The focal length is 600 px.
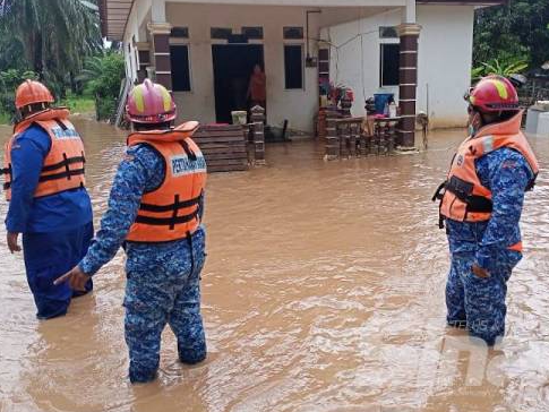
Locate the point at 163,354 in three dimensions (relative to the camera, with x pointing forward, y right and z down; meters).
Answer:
(3.93, -0.72, 0.97)

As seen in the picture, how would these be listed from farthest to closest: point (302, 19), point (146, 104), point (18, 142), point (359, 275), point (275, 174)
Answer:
1. point (302, 19)
2. point (275, 174)
3. point (359, 275)
4. point (18, 142)
5. point (146, 104)

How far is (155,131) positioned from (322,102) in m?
12.4

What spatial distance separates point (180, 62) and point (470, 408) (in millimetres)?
12284

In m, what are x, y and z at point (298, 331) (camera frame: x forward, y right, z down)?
(4.20, 0.17, 0.88)

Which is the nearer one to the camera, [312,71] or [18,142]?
[18,142]

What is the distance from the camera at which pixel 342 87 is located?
581 inches

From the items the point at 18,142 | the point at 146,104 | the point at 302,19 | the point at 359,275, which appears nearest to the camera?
the point at 146,104

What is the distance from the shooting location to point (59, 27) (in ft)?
100

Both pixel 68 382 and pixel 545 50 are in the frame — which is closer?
pixel 68 382

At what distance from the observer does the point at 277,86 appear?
1501 cm

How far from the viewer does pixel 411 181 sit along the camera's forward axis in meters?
9.41

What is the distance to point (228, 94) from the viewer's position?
48.4ft

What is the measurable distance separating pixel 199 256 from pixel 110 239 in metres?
0.54

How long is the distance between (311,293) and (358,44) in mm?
12082

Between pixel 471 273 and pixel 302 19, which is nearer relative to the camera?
pixel 471 273

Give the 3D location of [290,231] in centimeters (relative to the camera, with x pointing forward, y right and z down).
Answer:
(672, 18, 29)

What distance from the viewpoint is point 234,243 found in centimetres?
635

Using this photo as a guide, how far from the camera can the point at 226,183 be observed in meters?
9.60

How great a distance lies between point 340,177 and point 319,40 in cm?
623

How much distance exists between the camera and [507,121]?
336 centimetres

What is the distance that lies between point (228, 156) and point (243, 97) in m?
4.54

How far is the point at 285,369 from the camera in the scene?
12.1 ft
